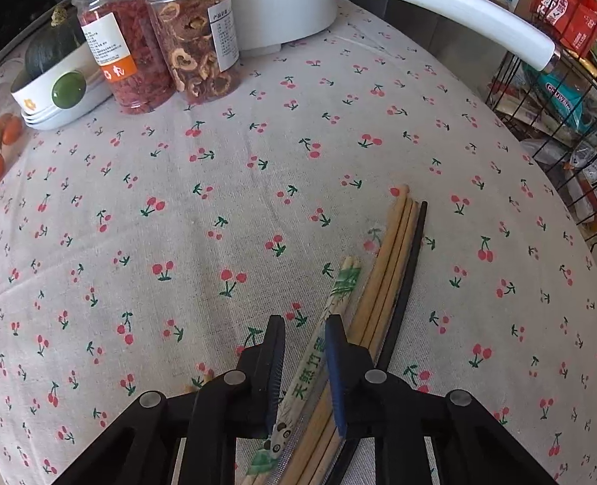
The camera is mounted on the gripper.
Quick check: how far is the surface at (x=201, y=237) from the surface at (x=396, y=112)?
Options: 30.9 centimetres | 17.3 centimetres
17.3 centimetres
What distance is there between the surface at (x=402, y=226) and the surface at (x=346, y=375)?
Options: 10.6 centimetres | 17.4 centimetres
10.6 centimetres
Quick one: depth of the surface at (x=346, y=375)?
Options: 24.0 centimetres | 10.7 centimetres | 16.0 centimetres | 7.1 centimetres
7.1 centimetres
Which sits further from the lens, the surface at (x=452, y=339) or the surface at (x=396, y=112)?
Options: the surface at (x=396, y=112) | the surface at (x=452, y=339)
the surface at (x=396, y=112)
Measure the surface at (x=452, y=339) to the surface at (x=285, y=249), straight line.
Options: 7.3 centimetres | 5.0 centimetres | 10.7 centimetres
10.7 centimetres
What is the depth value of the surface at (x=402, y=226)?
Options: 15.4 centimetres | 30.1 centimetres | 58.7 centimetres | 7.9 centimetres
15.4 centimetres
